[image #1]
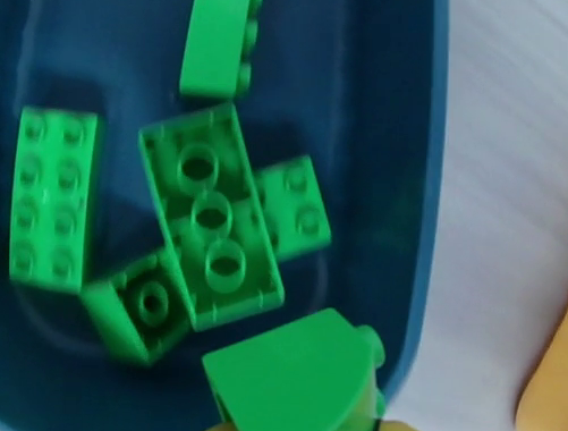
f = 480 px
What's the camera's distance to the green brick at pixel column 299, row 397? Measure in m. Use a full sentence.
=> The camera is separated from the green brick at pixel column 299, row 397 by 0.075 m.
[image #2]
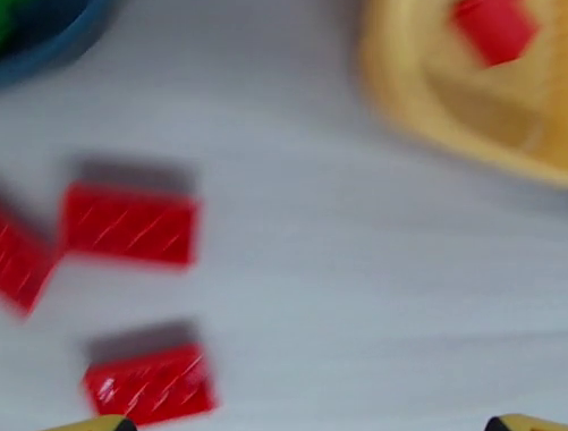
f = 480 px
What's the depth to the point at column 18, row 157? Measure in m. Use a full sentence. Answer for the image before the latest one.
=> The depth of the point at column 18, row 157 is 0.153 m.
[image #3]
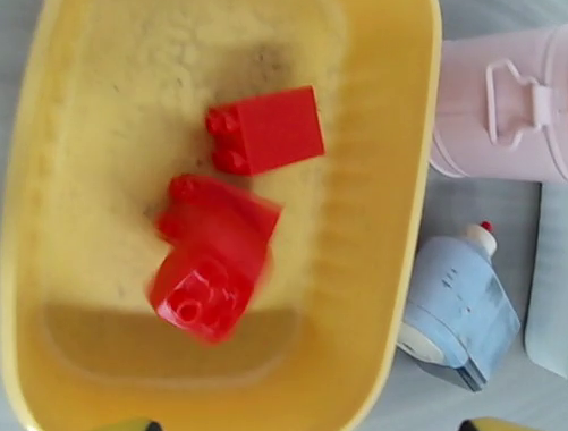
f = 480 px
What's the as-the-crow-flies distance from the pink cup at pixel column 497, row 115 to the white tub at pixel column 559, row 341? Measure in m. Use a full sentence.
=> Going straight from the pink cup at pixel column 497, row 115 to the white tub at pixel column 559, row 341 covers 0.225 m.
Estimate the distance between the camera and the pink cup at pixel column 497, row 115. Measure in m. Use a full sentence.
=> The pink cup at pixel column 497, row 115 appears at a camera distance of 0.220 m.
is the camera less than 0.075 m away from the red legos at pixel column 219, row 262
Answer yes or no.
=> No
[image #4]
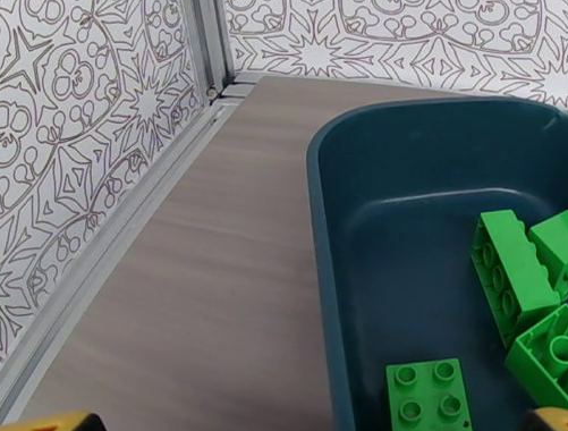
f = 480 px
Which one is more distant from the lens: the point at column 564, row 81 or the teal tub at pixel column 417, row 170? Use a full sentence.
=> Checking the point at column 564, row 81 against the teal tub at pixel column 417, row 170, the farther from the camera turns out to be the point at column 564, row 81.
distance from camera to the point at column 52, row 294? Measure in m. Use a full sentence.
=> Looking through the camera, the point at column 52, row 294 is about 0.329 m away.
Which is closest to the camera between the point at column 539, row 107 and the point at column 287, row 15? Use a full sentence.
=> The point at column 539, row 107 and the point at column 287, row 15 differ in depth, and the closer of them is the point at column 539, row 107.
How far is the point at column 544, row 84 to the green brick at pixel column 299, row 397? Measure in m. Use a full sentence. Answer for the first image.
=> The distance of the point at column 544, row 84 from the green brick at pixel column 299, row 397 is about 0.216 m.
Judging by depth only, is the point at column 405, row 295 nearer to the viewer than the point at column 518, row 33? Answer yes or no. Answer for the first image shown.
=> Yes
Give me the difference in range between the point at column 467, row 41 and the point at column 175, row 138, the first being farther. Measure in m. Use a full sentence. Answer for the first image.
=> Compared with the point at column 175, row 138, the point at column 467, row 41 is farther from the lens by 0.056 m.
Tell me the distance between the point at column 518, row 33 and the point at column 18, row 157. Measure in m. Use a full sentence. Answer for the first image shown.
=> The straight-line distance between the point at column 518, row 33 and the point at column 18, row 157 is 0.234 m.
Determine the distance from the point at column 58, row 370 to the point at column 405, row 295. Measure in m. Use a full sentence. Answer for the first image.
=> The segment joining the point at column 58, row 370 and the point at column 405, row 295 has a length of 0.134 m.
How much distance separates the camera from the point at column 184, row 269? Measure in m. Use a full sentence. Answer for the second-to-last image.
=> By my estimate, the point at column 184, row 269 is 0.169 m from the camera.
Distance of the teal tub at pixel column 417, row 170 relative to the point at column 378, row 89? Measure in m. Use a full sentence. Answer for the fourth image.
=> From the point at column 378, row 89 to the teal tub at pixel column 417, row 170 it is 0.158 m.
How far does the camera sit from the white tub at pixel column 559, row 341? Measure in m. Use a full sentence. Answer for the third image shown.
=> The white tub at pixel column 559, row 341 sits 0.332 m from the camera.
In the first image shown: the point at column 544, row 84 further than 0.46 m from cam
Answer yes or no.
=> No
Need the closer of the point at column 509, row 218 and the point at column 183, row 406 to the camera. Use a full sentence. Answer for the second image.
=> Between the point at column 509, row 218 and the point at column 183, row 406, the one more in the foreground is the point at column 183, row 406.
